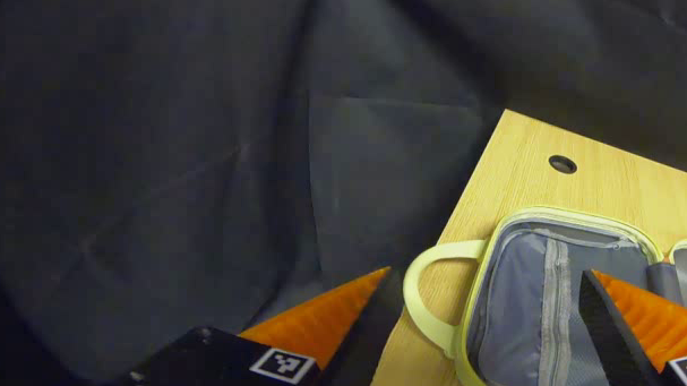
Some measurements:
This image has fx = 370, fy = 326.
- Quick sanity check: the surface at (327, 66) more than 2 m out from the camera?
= nope
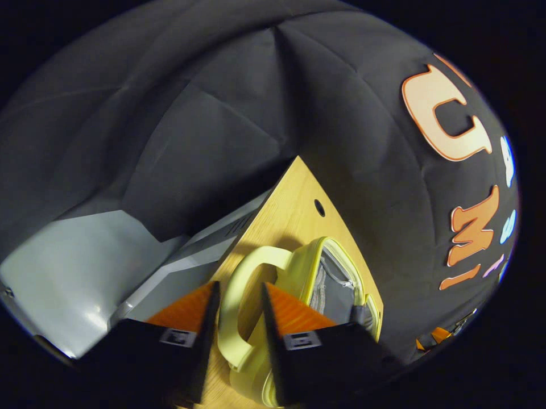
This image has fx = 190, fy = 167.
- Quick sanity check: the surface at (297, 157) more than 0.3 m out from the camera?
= yep
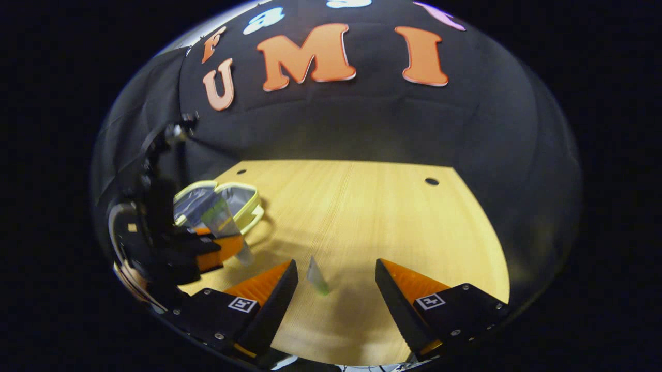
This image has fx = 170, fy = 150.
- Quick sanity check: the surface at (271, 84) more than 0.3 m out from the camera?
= yep
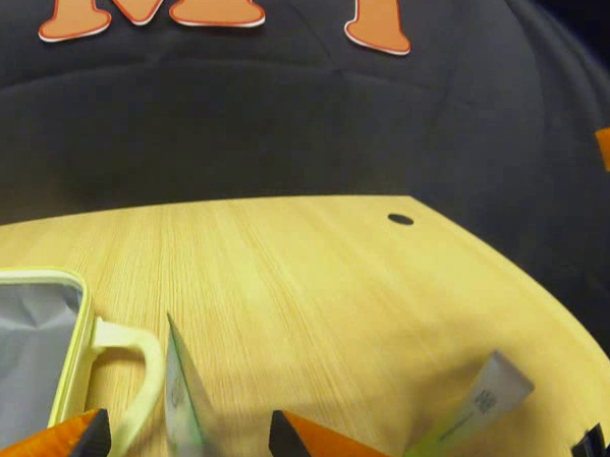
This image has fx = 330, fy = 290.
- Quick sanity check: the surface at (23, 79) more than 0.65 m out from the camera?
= nope
